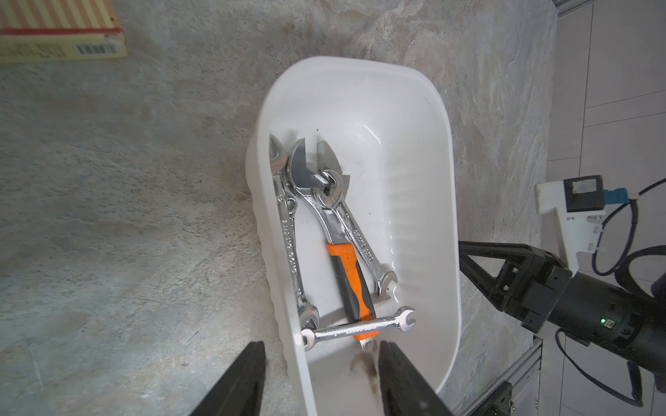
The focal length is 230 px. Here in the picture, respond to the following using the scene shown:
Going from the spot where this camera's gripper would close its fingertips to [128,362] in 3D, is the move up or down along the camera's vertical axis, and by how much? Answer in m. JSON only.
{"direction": "down", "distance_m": 0.030}

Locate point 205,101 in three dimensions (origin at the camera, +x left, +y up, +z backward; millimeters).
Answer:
(76, 66, -146)

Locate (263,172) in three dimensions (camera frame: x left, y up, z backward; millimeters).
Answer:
(29, 17, -105)

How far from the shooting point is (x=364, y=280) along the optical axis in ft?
0.704

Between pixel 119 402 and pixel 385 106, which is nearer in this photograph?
pixel 119 402

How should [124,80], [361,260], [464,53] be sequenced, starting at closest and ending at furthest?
1. [124,80]
2. [361,260]
3. [464,53]

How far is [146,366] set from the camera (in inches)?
5.46

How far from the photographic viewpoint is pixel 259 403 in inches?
3.40

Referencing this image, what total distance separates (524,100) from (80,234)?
587 millimetres

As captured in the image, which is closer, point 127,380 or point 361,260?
point 127,380

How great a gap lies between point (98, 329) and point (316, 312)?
0.432ft

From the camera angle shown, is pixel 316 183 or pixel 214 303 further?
pixel 316 183

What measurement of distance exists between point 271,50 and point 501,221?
1.366 feet

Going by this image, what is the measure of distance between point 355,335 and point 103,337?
17.4cm

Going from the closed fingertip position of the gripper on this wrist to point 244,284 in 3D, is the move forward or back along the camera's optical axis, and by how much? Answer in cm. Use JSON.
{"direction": "forward", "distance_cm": 7.1}

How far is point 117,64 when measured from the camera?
0.404ft

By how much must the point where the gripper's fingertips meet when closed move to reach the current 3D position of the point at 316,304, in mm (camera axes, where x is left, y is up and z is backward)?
(9, -22, -100)

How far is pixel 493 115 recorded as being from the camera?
13.73 inches

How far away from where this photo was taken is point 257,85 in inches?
6.40

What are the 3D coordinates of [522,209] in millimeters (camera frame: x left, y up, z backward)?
(-363, 7, -432)

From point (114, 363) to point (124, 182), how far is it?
95 mm

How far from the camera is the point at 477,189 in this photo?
0.335 m

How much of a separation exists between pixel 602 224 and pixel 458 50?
23.4cm

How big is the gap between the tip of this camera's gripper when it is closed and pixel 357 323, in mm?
123

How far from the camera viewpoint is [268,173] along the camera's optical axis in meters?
0.106

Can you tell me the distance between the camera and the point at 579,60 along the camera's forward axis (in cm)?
49.6

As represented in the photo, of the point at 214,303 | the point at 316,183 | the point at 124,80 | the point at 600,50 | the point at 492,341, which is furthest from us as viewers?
the point at 600,50
